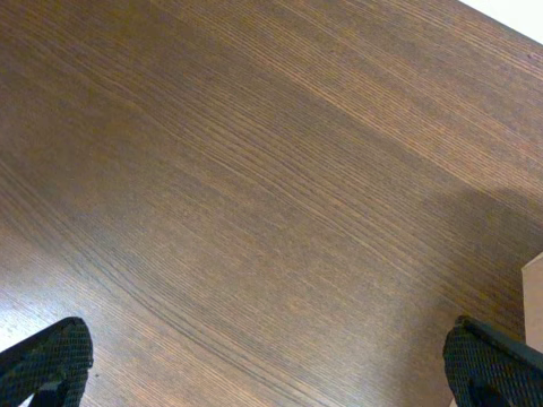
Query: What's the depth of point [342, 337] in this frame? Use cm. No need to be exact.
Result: 35 centimeters.
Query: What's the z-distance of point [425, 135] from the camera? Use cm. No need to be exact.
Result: 35 centimeters.
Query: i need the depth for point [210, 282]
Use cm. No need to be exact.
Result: 36 centimeters.
